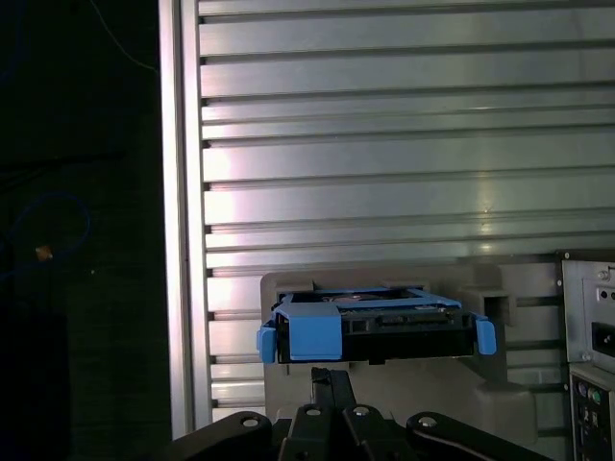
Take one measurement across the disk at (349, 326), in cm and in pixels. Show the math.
True size ≈ 11.3 cm
Opposite edges: (259, 329), (491, 323)
Apparent size = √((491 − 259)² + (329 − 323)²) = 232 px
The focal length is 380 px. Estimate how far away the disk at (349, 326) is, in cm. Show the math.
Depth = focal length × true size / apparent size = 380 × 11.3 / 232 = 18.5 cm
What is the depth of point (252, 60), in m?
0.36
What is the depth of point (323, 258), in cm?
34.9
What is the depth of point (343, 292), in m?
0.32
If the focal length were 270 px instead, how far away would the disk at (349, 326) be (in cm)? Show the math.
Depth = focal length × true size / apparent size = 270 × 11.3 / 232 = 13.2 cm
